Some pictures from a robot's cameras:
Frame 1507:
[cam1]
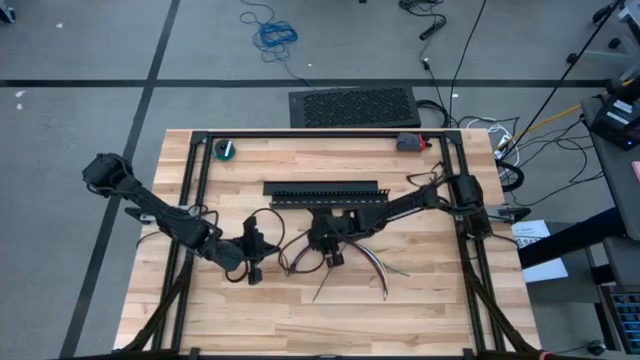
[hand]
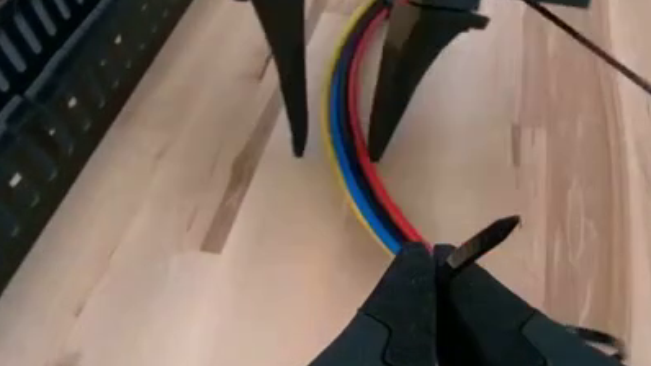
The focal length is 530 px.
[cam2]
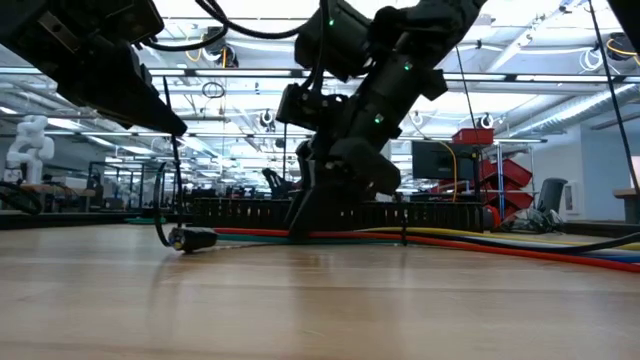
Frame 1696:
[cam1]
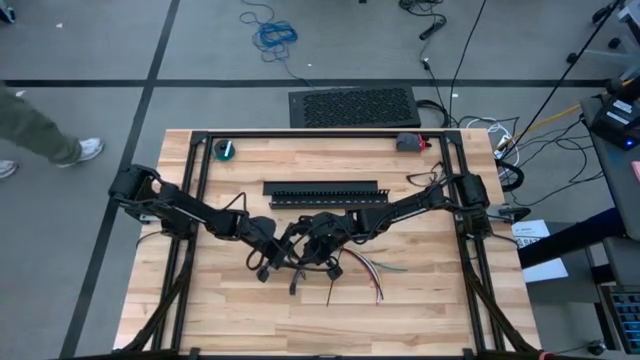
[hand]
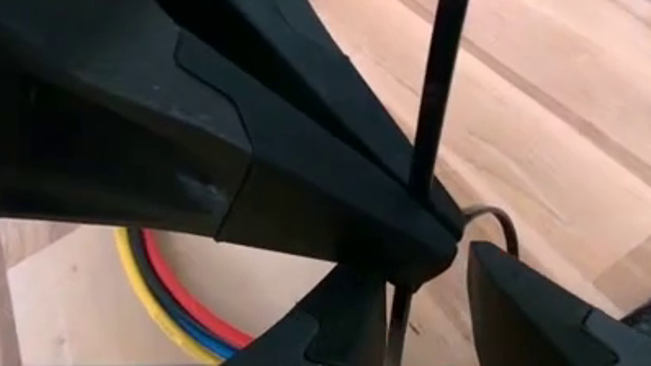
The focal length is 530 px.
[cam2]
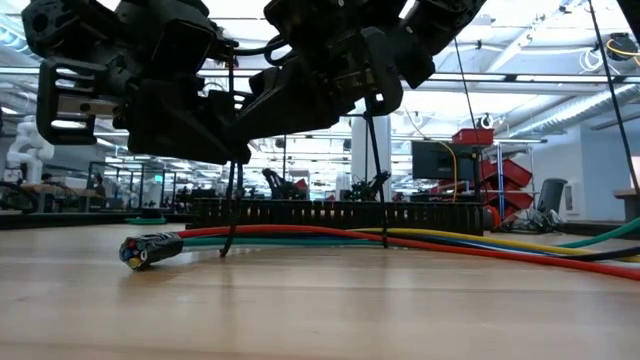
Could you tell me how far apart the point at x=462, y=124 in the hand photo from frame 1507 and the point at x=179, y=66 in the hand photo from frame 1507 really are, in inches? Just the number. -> 6.2
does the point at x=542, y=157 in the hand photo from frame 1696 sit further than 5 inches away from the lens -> Yes.
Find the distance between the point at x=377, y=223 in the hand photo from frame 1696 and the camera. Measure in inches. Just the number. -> 3.4
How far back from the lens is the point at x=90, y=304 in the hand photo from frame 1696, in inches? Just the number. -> 8.8
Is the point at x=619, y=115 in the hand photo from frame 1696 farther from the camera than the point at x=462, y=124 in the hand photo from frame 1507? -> No.
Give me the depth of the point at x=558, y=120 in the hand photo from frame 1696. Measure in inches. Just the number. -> 8.2
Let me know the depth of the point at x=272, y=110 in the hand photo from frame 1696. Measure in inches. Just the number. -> 3.1
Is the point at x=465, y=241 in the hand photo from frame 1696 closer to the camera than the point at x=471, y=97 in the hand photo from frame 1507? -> Yes.
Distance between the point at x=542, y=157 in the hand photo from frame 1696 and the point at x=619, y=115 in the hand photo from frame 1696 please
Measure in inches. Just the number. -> 1.5
